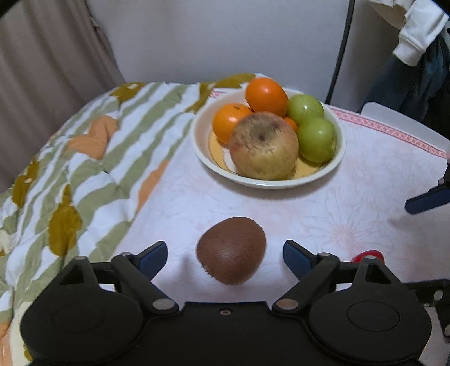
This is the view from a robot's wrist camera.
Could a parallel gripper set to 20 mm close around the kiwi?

No

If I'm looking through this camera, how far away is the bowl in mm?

232 mm

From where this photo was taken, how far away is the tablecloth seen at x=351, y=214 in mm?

204 mm

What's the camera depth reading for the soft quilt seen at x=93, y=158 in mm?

571 mm

